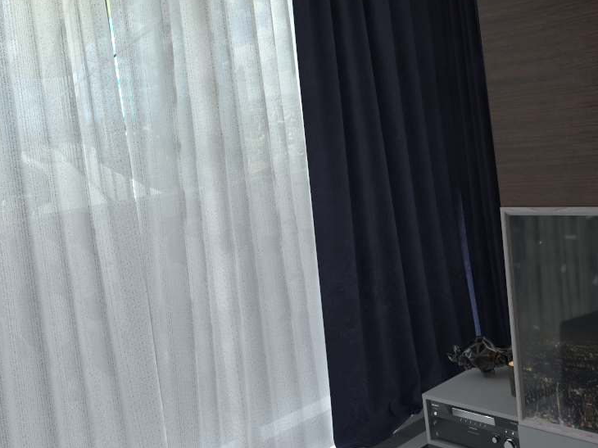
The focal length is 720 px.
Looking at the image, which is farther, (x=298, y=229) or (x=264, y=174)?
(x=298, y=229)

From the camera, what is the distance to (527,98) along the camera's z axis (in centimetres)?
222

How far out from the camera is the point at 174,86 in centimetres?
283

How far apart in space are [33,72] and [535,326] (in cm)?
190

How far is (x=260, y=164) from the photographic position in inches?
126

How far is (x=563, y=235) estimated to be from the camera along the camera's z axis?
2.21 m

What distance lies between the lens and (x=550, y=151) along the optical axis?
2199mm

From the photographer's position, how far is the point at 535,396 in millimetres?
2365

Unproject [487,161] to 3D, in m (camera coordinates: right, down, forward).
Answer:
(1.04, -0.34, 3.97)

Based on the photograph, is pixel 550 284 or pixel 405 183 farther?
pixel 405 183

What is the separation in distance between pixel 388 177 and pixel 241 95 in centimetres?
94

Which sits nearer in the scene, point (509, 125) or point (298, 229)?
point (509, 125)

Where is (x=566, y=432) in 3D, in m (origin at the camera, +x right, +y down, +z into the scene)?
(0.81, 0.63, 2.29)

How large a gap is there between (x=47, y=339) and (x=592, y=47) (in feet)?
6.59

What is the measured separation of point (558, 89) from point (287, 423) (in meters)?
1.95

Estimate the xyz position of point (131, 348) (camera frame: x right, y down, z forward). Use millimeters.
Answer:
(-639, 471, 2816)

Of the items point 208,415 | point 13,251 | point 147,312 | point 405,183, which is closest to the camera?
point 13,251

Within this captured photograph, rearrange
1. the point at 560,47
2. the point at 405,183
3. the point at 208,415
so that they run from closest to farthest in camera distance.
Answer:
1. the point at 560,47
2. the point at 208,415
3. the point at 405,183

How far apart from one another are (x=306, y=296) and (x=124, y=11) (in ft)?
5.05

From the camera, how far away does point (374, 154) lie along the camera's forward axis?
144 inches

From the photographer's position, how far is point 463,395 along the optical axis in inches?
107

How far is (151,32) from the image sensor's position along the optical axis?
283cm

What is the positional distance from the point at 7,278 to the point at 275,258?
3.81 feet
